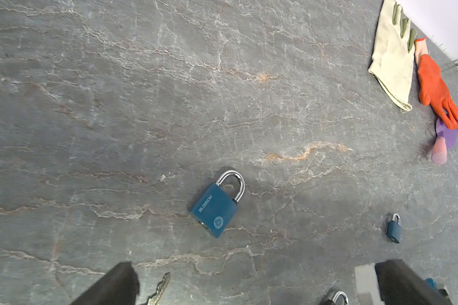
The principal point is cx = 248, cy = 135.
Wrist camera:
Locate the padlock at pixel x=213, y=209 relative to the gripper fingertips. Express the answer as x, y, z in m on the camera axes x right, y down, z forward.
(-0.038, 0.017, 0.149)
